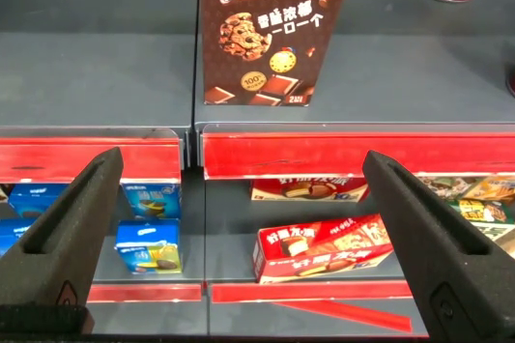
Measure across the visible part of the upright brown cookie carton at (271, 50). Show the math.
Actual size ≈ 9.1 cm
Opposite edges: (203, 50), (327, 50)
Apparent size = 327 − 203 = 124 px
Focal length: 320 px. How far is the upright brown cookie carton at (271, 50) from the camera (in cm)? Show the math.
Depth = focal length × actual size / apparent size = 320 × 9.1 / 124 = 23.5 cm
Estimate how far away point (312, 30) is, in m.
0.219
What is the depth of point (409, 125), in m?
0.268
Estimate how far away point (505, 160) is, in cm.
27.9
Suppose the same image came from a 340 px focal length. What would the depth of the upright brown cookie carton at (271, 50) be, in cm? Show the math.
Depth = focal length × actual size / apparent size = 340 × 9.1 / 124 = 25.0 cm
